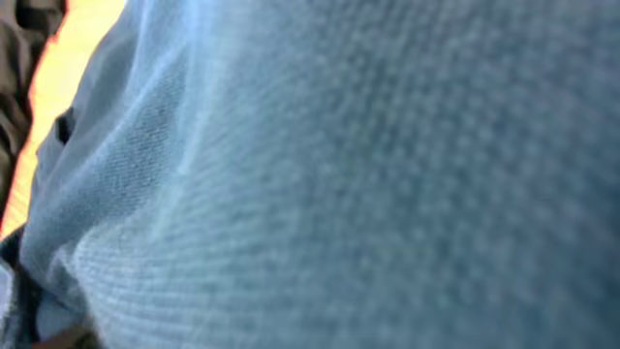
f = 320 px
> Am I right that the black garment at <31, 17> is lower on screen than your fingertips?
no
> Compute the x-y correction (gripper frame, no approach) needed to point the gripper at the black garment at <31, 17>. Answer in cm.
29.6cm left / 8.4cm up
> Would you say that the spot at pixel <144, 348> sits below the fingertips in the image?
yes
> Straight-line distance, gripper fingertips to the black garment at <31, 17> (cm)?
42.8cm
